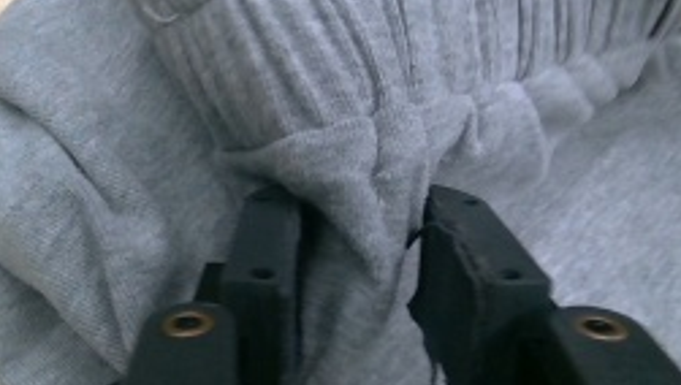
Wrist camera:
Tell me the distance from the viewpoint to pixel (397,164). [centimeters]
~9.3 centimeters.
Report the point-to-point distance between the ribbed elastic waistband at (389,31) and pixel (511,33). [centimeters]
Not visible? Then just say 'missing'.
~3.2 centimeters.
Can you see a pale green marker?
Nope.
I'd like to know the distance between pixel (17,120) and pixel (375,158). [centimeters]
~7.0 centimeters.
